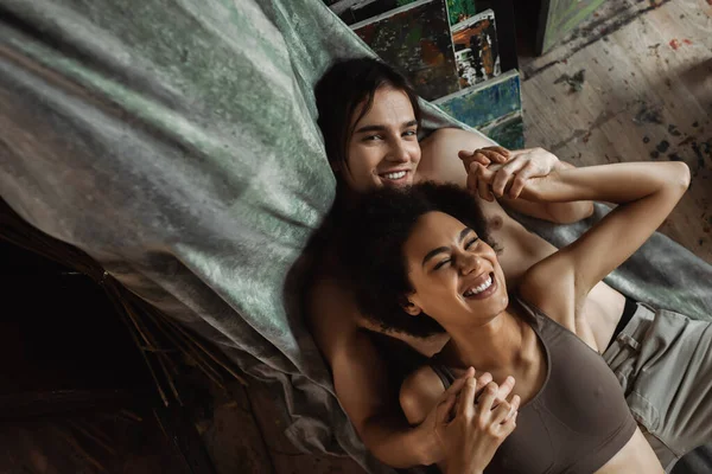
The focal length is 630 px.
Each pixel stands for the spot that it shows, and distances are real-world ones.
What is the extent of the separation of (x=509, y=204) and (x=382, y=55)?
578mm

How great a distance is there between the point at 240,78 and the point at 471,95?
1.06m

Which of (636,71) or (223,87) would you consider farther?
(636,71)

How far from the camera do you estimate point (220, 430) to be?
229 cm

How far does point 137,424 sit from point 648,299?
5.27 ft

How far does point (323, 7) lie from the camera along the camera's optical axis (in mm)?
1590

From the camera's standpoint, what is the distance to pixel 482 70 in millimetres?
2043

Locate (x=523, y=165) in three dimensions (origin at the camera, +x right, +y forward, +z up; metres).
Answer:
(0.39, 1.47, 0.17)

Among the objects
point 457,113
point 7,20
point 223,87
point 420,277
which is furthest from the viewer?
point 457,113

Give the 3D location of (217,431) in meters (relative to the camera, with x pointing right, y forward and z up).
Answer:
(-0.50, 2.28, -0.70)

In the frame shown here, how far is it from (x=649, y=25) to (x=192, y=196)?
78.3 inches

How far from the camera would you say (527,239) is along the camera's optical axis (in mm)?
1710

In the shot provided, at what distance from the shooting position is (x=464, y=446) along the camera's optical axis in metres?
1.33

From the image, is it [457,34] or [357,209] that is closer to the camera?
[357,209]

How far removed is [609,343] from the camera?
1.72 meters

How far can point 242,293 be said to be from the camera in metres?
1.44

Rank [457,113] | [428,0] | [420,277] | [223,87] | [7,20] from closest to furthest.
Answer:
[7,20]
[223,87]
[420,277]
[428,0]
[457,113]

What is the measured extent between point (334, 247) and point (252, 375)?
2.24 ft

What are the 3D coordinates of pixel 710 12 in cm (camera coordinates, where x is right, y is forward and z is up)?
(132, 237, 84)

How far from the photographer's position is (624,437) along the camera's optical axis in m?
1.45

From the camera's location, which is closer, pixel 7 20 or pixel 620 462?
pixel 7 20

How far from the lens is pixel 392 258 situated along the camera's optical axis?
1.46 metres

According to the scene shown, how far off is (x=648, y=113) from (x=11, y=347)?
219 cm
